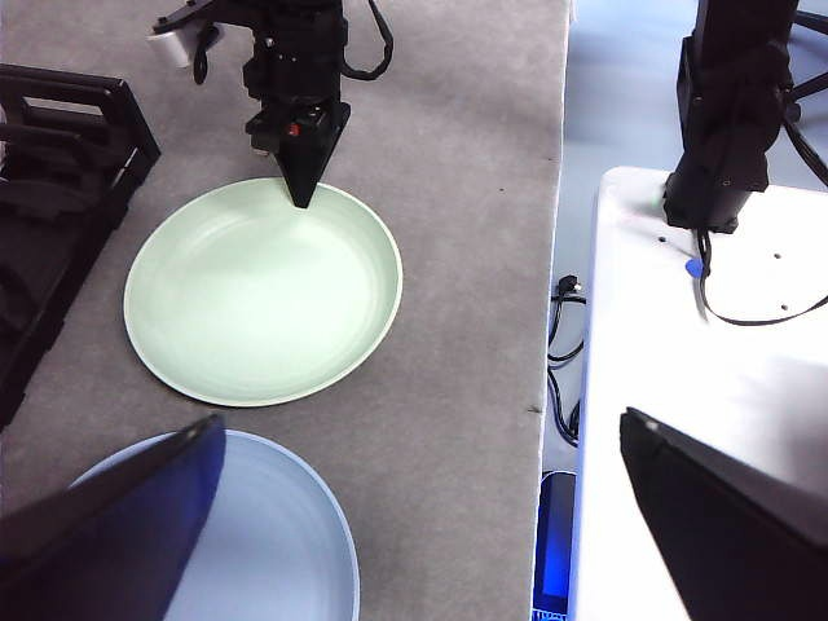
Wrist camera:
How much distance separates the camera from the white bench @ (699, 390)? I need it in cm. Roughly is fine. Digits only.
42
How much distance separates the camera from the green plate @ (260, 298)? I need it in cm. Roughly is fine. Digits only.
45
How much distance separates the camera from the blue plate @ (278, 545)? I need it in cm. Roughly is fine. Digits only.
36
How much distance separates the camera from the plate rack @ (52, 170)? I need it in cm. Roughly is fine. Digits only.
48
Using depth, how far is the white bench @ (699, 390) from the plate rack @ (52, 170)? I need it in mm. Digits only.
533
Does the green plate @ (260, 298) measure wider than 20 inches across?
Nope
